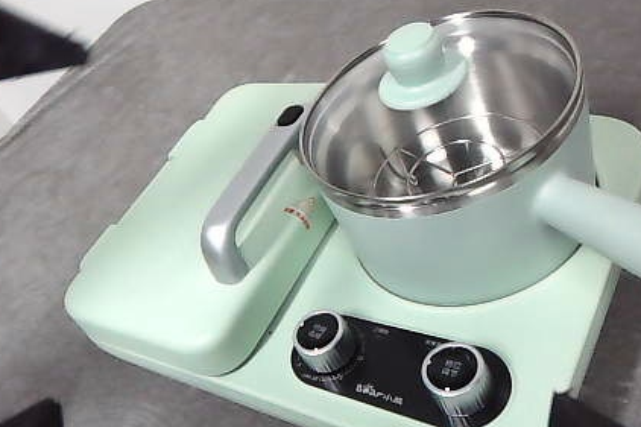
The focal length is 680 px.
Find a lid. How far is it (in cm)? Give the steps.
Position in the image: (464, 101)
Edges: (328, 193), (563, 31)
Span in the image = √((563 - 328)² + (193 - 31)²) = 285 px
Physical span ≈ 15.2 cm
Distance from the camera = focal length · physical span / span in the image = 680 · 15.2 / 285 = 36.3 cm
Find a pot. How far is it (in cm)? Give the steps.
Position in the image: (447, 142)
Edges: (455, 16), (465, 303)
Span in the image = √((465 - 455)² + (303 - 16)²) = 287 px
Physical span ≈ 16.9 cm
Distance from the camera = focal length · physical span / span in the image = 680 · 16.9 / 287 = 40.0 cm
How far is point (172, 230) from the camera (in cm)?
49.5
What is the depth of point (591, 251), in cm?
38.5
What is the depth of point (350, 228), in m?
0.393
